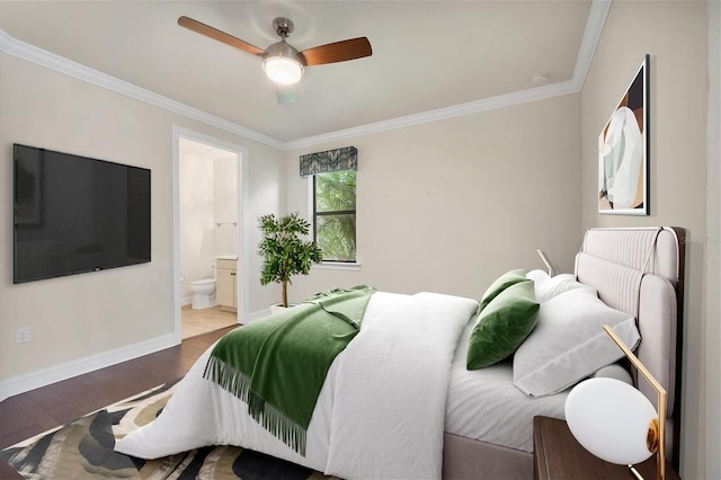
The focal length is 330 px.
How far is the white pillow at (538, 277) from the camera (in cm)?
243.2
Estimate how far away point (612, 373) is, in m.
1.171
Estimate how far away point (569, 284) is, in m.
1.893
